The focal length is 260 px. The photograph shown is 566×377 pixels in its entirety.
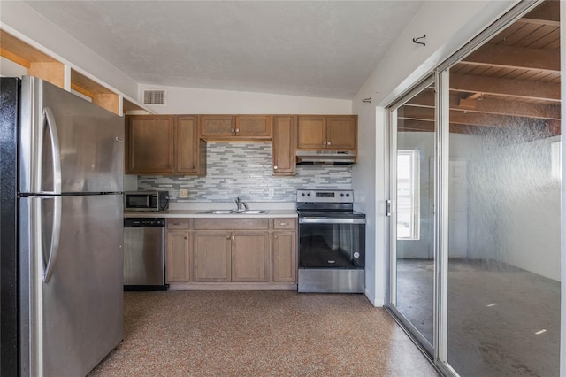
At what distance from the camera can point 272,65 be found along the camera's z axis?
2604 millimetres

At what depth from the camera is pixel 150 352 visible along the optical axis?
6.27 ft

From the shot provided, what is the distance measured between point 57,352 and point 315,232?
2281 millimetres

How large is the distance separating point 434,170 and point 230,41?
1.90 metres

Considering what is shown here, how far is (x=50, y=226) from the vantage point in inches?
51.6

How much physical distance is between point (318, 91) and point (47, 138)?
8.93 ft

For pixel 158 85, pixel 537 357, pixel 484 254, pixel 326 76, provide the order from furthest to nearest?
pixel 158 85, pixel 326 76, pixel 484 254, pixel 537 357

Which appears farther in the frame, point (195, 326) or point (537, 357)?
point (195, 326)

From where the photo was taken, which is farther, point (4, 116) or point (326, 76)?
point (326, 76)

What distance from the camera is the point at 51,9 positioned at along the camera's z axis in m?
1.90

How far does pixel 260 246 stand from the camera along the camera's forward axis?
3045 millimetres

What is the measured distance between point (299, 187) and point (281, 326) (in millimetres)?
1802

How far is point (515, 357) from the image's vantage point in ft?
3.94

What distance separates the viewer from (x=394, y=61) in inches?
83.0

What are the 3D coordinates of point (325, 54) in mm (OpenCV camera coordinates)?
(373, -1190, 2309)

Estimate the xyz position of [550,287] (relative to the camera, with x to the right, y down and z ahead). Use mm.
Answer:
(1048, 386, 1018)

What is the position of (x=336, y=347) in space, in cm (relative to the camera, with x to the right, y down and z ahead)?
(41, 121, 198)

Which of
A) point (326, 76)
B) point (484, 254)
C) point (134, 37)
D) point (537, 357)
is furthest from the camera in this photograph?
point (326, 76)

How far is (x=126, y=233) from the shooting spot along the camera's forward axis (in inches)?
118

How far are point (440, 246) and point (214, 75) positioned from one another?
109 inches

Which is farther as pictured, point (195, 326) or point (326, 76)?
point (326, 76)

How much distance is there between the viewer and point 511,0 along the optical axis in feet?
3.58

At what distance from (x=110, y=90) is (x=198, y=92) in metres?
1.30
